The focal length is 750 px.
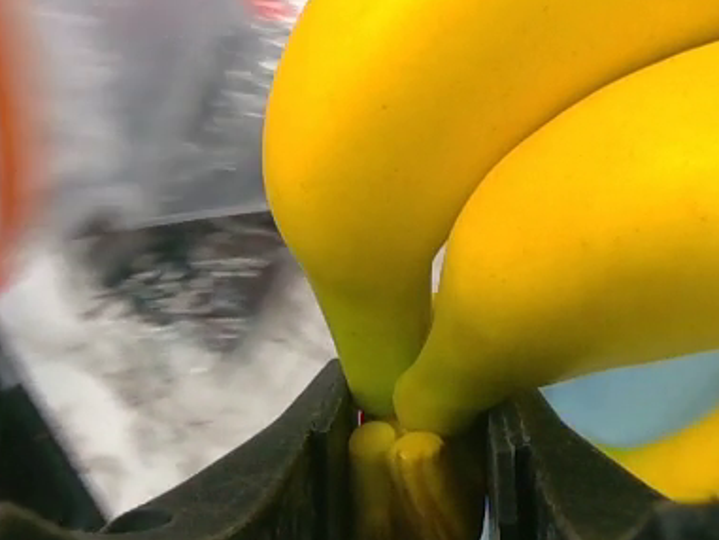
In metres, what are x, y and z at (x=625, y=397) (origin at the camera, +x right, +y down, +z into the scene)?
(0.122, 0.059, 0.328)

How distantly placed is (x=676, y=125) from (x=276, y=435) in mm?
65

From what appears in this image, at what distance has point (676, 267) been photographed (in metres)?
0.084

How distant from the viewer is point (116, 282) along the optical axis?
1.662 ft

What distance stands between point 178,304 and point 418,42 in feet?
1.339

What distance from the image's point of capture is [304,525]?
0.279 feet

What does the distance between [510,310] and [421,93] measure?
3.1 centimetres

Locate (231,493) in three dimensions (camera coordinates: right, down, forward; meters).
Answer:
(-0.014, 0.025, 0.084)

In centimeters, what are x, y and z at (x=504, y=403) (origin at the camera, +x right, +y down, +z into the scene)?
(2.2, 2.1, 11.3)

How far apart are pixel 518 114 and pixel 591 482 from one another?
46 millimetres

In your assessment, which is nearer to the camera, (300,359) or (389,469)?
(389,469)

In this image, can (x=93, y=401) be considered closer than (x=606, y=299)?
No

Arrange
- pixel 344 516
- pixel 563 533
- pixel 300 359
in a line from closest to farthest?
pixel 563 533
pixel 344 516
pixel 300 359

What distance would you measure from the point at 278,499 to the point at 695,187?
58mm

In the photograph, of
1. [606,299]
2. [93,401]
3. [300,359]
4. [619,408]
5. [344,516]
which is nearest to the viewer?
[606,299]

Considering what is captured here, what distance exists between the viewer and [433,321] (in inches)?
4.61

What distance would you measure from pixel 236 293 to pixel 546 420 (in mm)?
358

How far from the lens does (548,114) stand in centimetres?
9.5

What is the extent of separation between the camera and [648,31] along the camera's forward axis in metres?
0.083

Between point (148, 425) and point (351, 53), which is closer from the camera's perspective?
point (351, 53)

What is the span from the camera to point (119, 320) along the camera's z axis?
0.496m

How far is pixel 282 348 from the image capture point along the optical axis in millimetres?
430

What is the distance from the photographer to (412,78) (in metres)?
0.091
